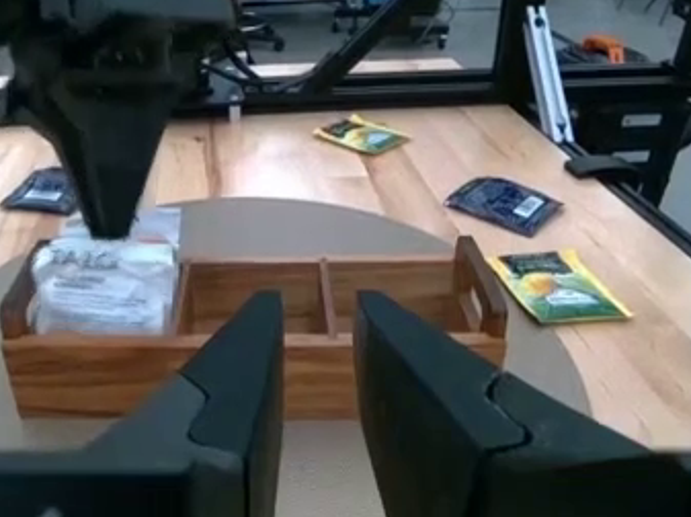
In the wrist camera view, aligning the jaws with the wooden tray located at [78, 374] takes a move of 3.9in left and 5.1in down.
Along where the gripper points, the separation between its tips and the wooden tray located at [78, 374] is 7.1in.
